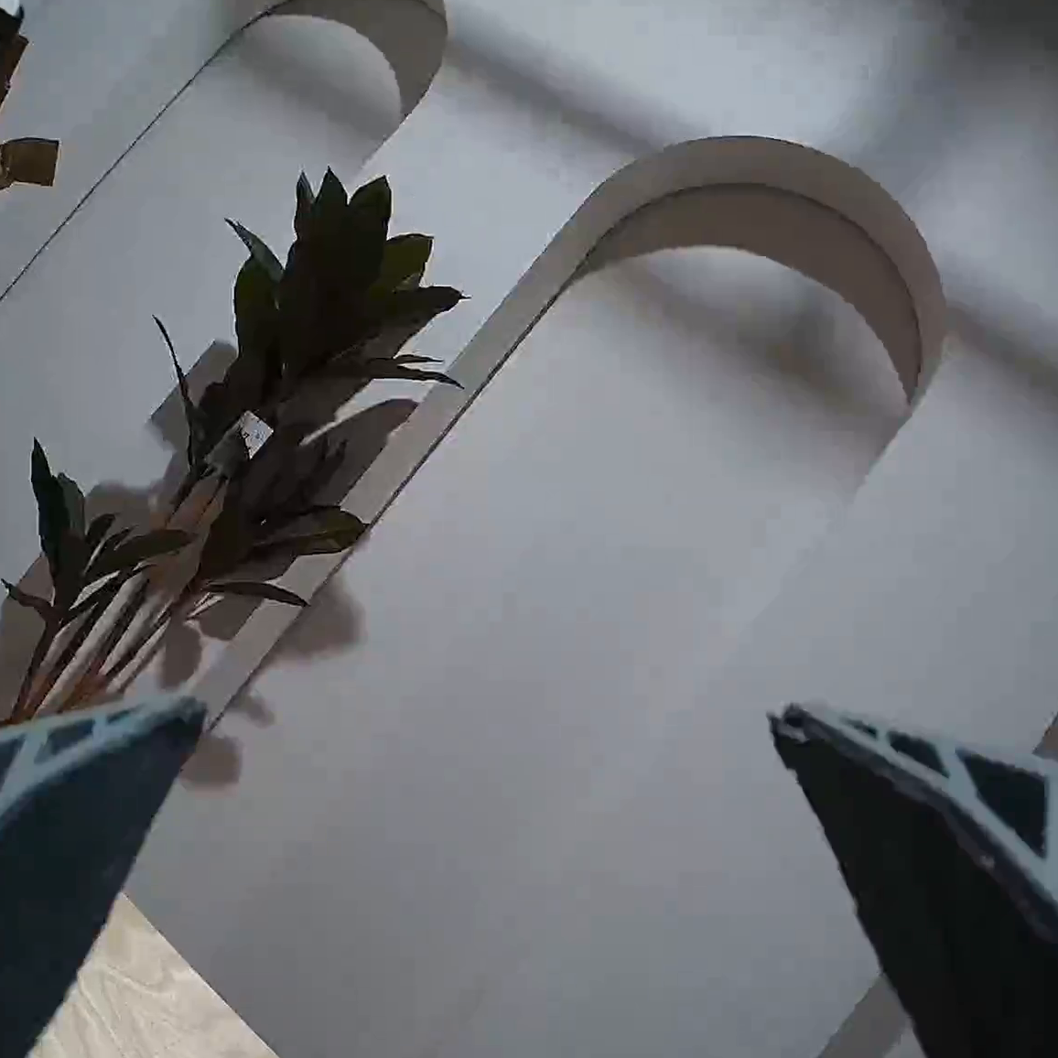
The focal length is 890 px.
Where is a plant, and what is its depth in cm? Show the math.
Position in the image: (327, 312)
Opposite edges: (14, 695), (425, 235)
Size in the image = sqrt((425 - 14)^2 + (695 - 235)^2) = 617 px
True size ≈ 119.0 cm
Distance from the camera = focal length * true size / size in the image = 890 * 119.0 / 617 = 171.7 cm
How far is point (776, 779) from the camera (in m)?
1.50
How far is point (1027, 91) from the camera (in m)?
1.78
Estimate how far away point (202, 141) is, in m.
2.40
